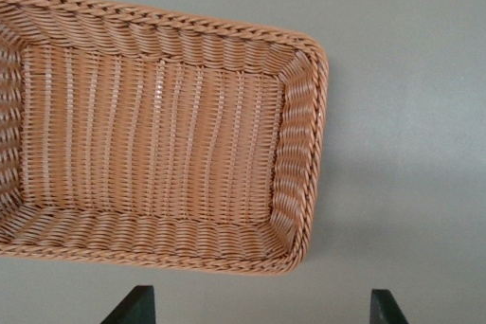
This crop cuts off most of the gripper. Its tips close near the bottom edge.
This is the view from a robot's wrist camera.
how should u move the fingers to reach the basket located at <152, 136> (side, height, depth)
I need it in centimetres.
13.7 cm left / 7.7 cm up / 24.4 cm forward
